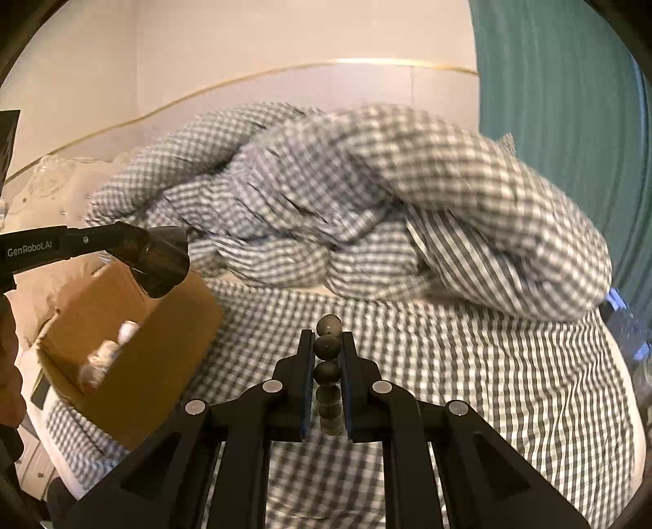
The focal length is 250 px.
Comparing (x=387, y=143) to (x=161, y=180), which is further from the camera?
(x=161, y=180)

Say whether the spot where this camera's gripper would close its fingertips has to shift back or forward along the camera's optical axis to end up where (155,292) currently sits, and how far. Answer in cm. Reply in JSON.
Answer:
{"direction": "forward", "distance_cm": 3.2}

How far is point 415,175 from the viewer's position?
0.285 m

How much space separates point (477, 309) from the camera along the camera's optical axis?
36.7cm

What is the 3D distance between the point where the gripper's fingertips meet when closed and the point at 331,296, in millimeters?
352

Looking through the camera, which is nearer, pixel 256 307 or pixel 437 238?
pixel 437 238

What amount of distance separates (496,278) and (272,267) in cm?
39.5

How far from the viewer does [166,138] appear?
410 mm

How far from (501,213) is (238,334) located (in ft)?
1.435

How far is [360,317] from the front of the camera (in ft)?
1.387

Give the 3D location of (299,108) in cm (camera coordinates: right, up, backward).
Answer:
(-6.3, 38.8, -49.9)

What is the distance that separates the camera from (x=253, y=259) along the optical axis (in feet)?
1.693

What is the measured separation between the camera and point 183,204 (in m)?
0.507

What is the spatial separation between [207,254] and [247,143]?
26.4cm

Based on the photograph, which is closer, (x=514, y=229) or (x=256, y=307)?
(x=514, y=229)

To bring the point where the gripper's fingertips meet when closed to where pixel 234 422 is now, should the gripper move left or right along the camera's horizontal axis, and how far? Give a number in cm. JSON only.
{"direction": "left", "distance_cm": 2.6}

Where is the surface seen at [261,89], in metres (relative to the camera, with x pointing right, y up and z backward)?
(-0.337, 0.947, -1.015)

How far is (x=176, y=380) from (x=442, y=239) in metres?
0.411

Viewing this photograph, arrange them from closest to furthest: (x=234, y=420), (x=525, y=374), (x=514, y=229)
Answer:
(x=234, y=420) < (x=514, y=229) < (x=525, y=374)

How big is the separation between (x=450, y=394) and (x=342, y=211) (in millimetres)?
329

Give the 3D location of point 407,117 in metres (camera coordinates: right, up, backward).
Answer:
(0.102, 0.197, -0.263)

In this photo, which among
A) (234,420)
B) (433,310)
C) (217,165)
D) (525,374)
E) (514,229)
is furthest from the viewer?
(217,165)

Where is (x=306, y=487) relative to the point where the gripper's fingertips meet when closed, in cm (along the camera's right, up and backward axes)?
(-2.4, -21.0, -8.1)

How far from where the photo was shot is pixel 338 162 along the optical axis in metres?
0.344

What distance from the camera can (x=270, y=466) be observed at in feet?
0.767

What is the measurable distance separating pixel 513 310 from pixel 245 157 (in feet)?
1.771

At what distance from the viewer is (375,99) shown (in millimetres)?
959
